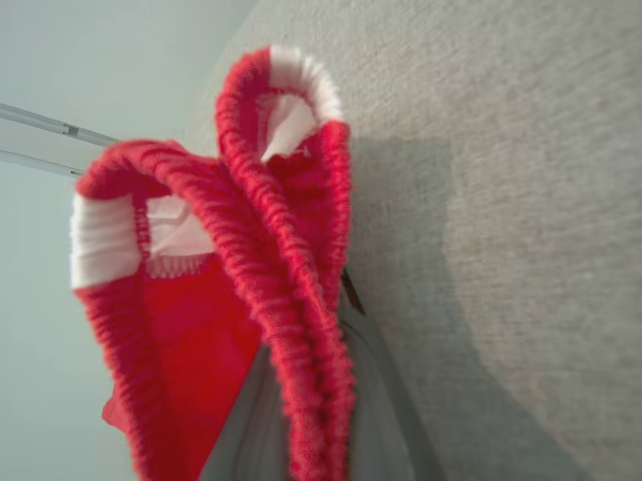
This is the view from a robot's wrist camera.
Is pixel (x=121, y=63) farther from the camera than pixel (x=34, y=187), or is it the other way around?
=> Pixel (x=34, y=187)
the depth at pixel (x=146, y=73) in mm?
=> Roughly 708 millimetres
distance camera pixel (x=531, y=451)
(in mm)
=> Roughly 71 millimetres
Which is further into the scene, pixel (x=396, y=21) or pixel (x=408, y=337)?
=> Pixel (x=396, y=21)
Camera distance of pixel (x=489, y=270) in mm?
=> Roughly 81 millimetres
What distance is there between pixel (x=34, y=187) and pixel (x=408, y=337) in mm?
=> Roughly 1031 millimetres
